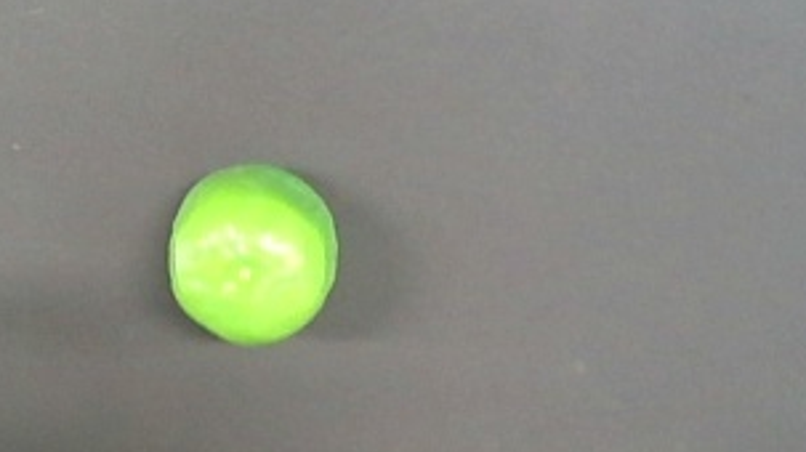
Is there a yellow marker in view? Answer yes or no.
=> no
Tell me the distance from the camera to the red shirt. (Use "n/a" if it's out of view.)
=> n/a
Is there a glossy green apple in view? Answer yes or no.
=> yes
